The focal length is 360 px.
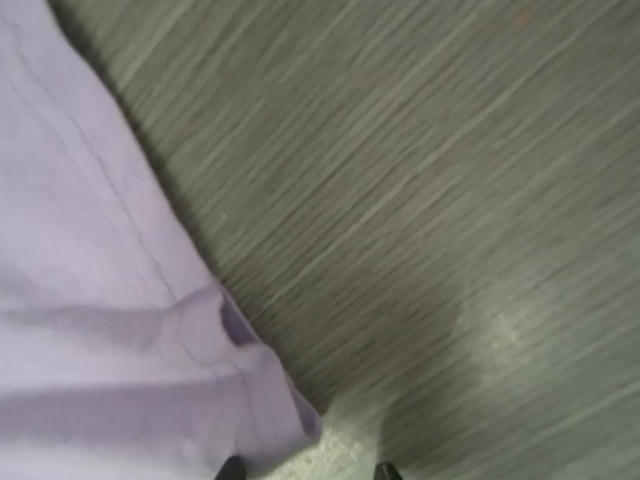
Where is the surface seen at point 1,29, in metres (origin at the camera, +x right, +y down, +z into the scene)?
(-0.083, -0.051, 0.096)

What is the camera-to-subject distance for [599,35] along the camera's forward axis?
7.7 centimetres

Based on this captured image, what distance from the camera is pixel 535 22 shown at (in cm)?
7.8

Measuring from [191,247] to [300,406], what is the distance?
0.050 metres

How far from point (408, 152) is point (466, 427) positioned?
68mm

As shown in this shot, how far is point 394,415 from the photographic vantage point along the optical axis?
9.4 centimetres

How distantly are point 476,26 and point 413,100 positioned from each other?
0.058 ft

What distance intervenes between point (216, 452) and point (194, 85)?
0.094 m

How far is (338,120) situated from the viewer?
3.43 inches

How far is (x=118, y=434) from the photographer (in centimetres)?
10.2

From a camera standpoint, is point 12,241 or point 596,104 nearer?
point 596,104

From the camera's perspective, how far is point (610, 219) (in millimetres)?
80

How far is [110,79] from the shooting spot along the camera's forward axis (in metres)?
0.094

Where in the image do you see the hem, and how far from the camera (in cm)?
(285, 416), 9.5 cm

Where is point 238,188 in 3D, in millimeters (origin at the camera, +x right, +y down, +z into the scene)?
(-21, -12, 93)

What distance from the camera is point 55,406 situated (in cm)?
10.4
